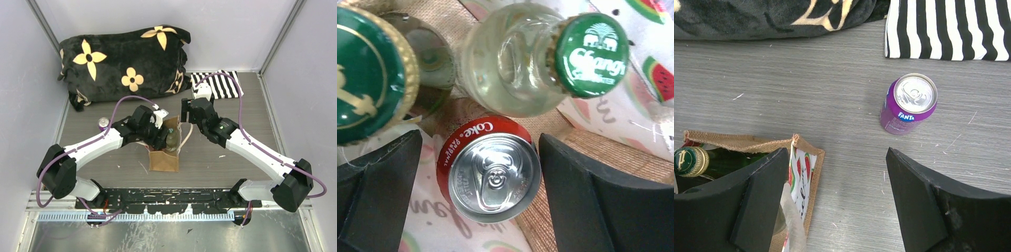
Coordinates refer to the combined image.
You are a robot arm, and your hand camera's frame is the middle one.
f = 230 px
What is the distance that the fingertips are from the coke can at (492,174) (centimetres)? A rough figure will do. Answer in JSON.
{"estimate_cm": 3}
